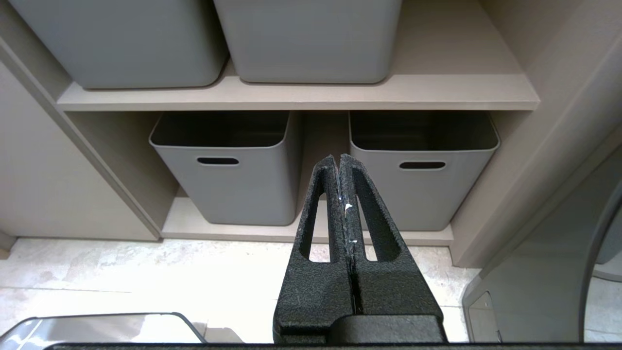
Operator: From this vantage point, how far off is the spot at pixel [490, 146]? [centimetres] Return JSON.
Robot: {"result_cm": 56.9}
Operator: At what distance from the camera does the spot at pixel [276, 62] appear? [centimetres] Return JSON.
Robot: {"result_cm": 44.8}
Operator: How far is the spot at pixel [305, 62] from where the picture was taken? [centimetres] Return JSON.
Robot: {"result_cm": 44.3}
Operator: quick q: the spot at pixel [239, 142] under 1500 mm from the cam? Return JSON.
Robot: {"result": true}
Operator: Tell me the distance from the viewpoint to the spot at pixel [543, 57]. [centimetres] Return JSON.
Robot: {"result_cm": 44.4}
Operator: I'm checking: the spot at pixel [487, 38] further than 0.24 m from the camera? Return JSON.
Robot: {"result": true}
